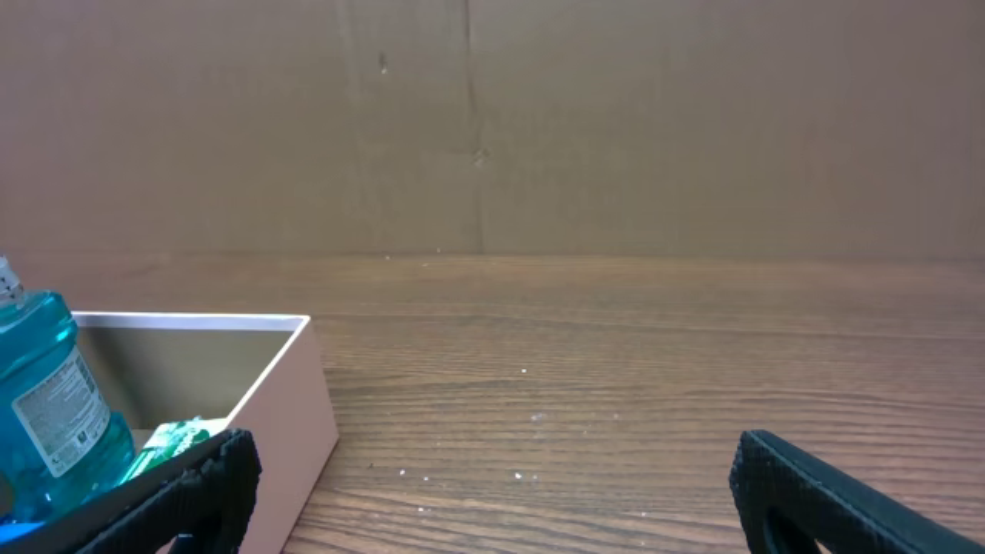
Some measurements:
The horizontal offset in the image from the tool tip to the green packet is 20.4 cm left.
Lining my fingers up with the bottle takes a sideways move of 24.4 cm left.
